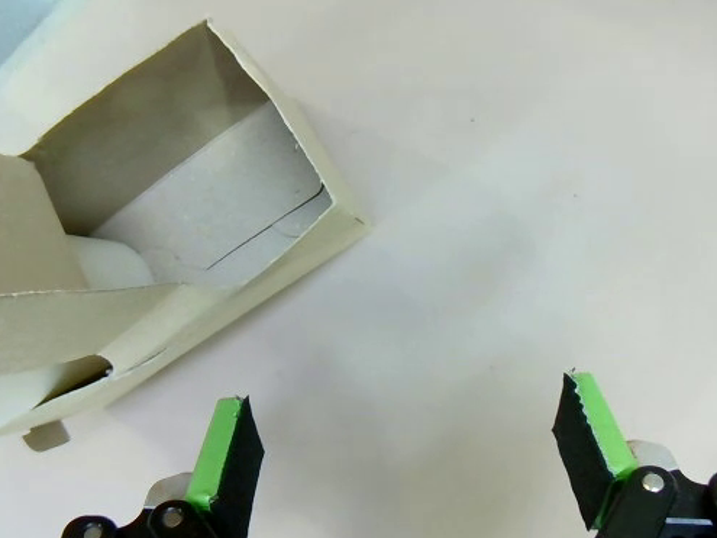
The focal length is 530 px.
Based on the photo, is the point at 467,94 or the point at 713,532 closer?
the point at 713,532

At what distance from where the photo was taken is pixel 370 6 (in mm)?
252

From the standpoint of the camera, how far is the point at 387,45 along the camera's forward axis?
24.9 cm

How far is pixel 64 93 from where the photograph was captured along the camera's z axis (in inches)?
11.19

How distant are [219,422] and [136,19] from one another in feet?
0.87

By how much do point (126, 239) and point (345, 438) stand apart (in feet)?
0.51

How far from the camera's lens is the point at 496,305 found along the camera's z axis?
0.767 feet

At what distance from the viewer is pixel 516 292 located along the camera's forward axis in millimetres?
232

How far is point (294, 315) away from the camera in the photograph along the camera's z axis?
25.0 cm

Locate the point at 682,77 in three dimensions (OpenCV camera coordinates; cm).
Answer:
(16.5, -9.8, 22.1)

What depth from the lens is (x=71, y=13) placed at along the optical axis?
0.29 meters

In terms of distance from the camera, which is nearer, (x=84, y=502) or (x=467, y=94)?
(x=467, y=94)

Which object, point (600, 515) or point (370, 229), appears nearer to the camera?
point (600, 515)

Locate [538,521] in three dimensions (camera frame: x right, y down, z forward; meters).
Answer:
(0.086, 0.122, 0.224)

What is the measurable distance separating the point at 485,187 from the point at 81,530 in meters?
0.21

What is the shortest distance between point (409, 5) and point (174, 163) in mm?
146

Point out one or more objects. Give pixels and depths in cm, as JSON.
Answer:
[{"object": "brown cardboard carrier", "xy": [190, 190], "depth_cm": 26.4}]

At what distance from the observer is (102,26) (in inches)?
11.11
